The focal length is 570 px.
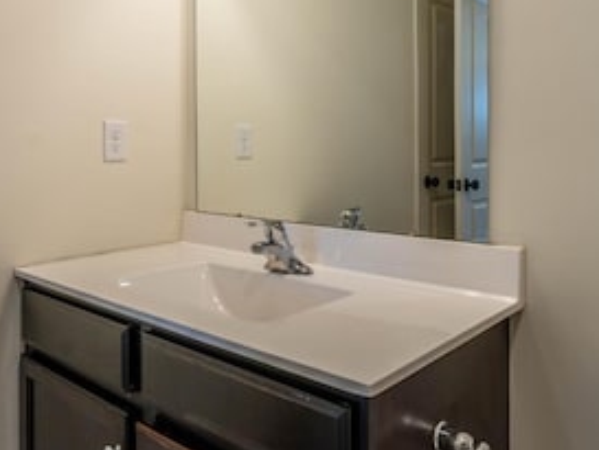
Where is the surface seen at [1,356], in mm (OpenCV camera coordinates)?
(-739, 314, 1472)

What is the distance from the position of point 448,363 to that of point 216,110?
1.08 metres

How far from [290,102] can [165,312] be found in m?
0.73

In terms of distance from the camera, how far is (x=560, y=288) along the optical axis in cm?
114

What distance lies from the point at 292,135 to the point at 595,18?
2.65 ft

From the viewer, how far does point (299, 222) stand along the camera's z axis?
154cm

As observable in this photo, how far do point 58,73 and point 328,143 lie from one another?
73 centimetres

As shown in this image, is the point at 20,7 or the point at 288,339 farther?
the point at 20,7

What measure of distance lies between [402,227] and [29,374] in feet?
3.19

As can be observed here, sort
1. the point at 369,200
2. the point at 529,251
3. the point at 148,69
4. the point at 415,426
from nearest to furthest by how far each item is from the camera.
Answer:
1. the point at 415,426
2. the point at 529,251
3. the point at 369,200
4. the point at 148,69

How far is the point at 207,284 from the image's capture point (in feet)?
5.09

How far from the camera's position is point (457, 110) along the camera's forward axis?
123 cm

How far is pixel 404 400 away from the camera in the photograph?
2.89 ft

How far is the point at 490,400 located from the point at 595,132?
54 cm

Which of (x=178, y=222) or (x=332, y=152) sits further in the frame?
(x=178, y=222)

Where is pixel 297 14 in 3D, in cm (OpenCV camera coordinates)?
(-1, -60, 154)

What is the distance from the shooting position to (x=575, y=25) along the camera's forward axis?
104 cm

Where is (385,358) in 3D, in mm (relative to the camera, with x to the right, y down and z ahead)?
(126, 190, 880)

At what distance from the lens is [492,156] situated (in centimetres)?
119

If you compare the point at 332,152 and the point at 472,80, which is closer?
the point at 472,80

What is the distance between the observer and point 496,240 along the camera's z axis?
121 centimetres

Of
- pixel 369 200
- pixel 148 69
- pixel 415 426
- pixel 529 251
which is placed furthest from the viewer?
pixel 148 69

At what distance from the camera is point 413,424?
0.91 m
